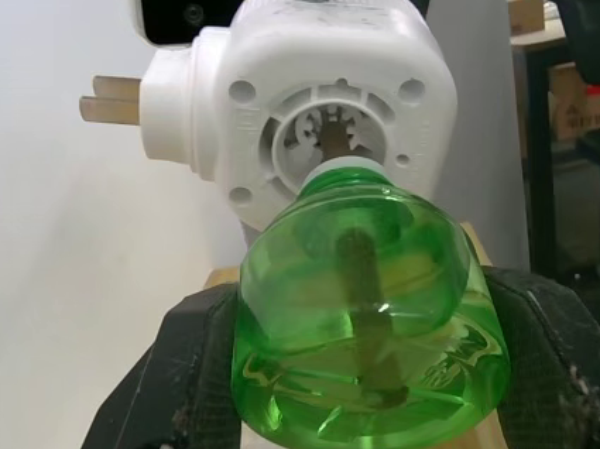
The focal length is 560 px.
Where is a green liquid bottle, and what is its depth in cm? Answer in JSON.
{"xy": [370, 353], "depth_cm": 8.3}
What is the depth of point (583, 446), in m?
0.063
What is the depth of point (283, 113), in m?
0.120
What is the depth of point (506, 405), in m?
0.088
